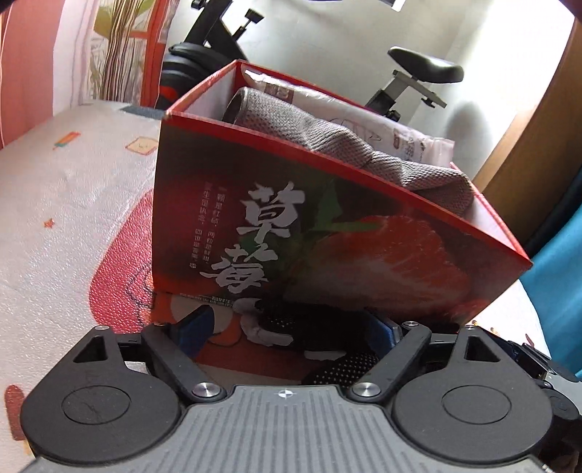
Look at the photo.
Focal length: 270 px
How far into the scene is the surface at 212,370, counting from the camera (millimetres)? 154 millimeters
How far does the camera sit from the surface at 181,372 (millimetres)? 64 millimeters
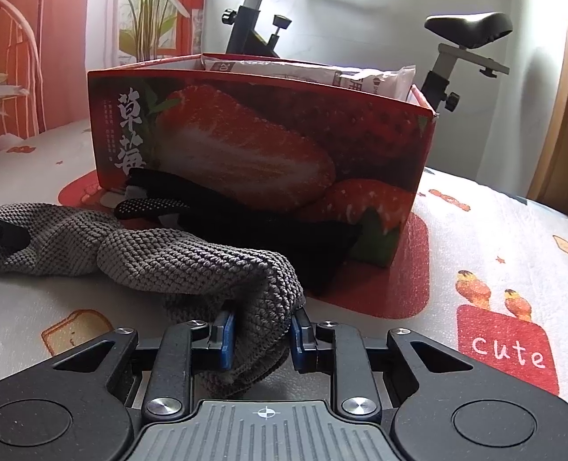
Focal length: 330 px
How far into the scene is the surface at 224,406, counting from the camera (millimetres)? 62 millimeters
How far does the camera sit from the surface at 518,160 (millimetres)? 650 millimeters
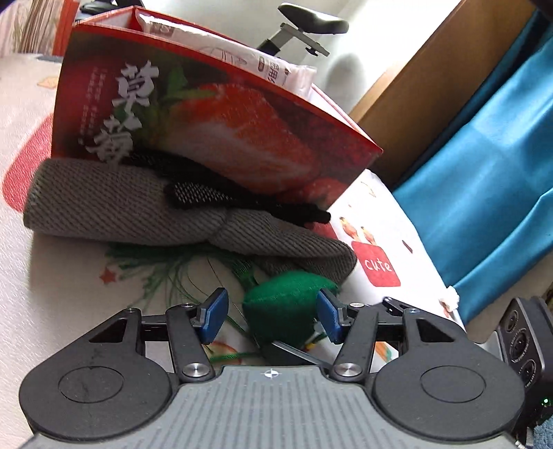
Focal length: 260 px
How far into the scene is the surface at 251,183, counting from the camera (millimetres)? 235 millimeters
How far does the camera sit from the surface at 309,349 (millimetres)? 195 millimeters
